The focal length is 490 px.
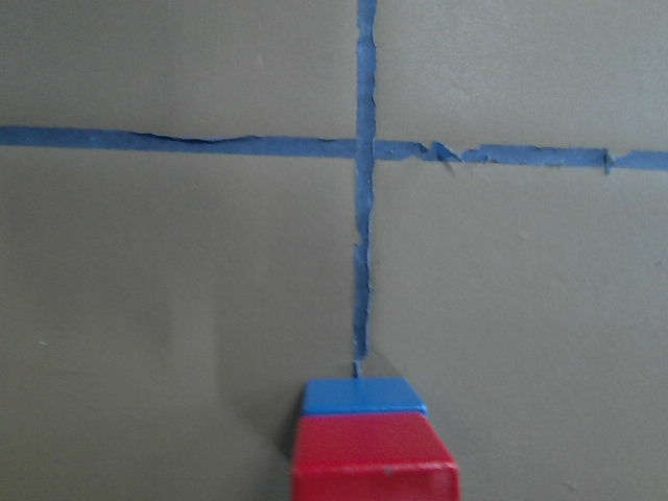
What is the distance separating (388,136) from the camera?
0.246 metres

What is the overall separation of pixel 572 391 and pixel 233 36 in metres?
0.249

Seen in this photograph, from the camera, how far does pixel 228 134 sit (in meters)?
0.243

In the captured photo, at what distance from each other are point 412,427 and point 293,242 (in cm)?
10.7

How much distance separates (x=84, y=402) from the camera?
235 mm

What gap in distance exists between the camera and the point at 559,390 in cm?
24.6

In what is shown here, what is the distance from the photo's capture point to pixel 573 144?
250mm

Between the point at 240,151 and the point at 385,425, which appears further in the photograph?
the point at 240,151

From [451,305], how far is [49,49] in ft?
0.781

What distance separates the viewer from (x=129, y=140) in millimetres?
241

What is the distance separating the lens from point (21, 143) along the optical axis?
0.782 ft

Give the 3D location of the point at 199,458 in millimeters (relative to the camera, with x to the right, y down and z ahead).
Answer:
(-66, 100, 237)

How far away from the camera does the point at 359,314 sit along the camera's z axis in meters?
0.243

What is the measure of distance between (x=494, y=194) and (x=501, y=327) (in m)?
0.067

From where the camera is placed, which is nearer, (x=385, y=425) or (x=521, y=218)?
(x=385, y=425)

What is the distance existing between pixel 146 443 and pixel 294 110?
18.0 cm

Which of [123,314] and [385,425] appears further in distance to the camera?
[123,314]

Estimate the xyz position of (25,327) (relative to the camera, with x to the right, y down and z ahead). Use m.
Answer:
(-0.150, 0.036, 0.235)

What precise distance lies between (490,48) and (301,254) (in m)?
0.144

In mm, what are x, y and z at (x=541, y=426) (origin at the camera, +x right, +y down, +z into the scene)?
(104, 87, 245)

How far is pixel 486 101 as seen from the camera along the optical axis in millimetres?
249
